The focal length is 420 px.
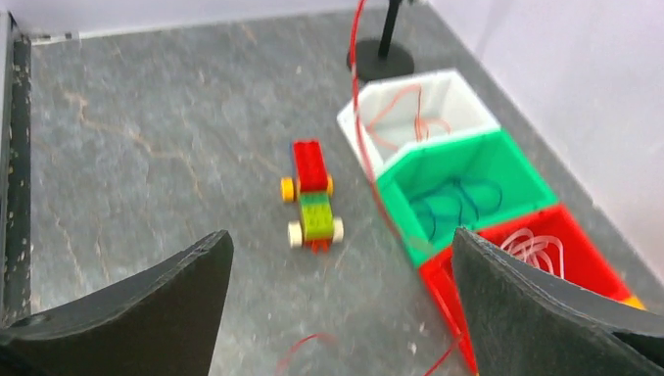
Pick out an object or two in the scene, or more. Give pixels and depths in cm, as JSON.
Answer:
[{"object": "black stand", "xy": [384, 52], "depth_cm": 69.4}]

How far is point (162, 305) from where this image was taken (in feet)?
0.312

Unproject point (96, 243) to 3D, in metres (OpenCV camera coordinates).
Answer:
(-0.260, 0.061, 0.473)

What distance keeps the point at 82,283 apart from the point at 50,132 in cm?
22.8

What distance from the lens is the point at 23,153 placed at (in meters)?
0.544

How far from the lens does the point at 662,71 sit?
48.4cm

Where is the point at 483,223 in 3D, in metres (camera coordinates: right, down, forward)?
(0.165, 0.039, 0.456)

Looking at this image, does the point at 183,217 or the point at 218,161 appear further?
the point at 218,161

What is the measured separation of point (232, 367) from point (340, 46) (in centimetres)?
54.1

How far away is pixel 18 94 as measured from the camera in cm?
59.7

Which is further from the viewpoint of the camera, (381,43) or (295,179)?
(381,43)

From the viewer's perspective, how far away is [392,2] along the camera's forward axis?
2.033 ft

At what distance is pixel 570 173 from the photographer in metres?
0.625

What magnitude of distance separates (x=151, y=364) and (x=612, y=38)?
2.094 feet

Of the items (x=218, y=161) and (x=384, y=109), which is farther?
(x=384, y=109)

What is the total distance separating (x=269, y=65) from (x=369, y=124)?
0.672ft

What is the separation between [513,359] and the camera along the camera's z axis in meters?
0.096

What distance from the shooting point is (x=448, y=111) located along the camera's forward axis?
626 millimetres
